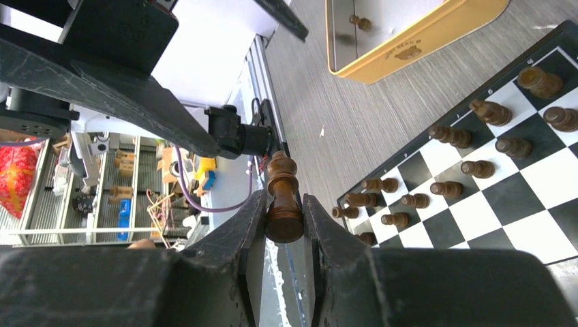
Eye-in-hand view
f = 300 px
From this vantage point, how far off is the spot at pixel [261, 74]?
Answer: Around 70.7 cm.
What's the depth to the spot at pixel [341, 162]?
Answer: Around 42.3 cm.
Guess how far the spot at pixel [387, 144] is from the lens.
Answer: Around 35.3 cm.
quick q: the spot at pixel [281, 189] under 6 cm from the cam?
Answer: No.
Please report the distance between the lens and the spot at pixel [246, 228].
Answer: Around 9.5 cm.
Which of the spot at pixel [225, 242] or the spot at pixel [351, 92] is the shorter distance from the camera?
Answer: The spot at pixel [225, 242].
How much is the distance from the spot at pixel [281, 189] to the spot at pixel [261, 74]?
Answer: Around 61.3 cm.
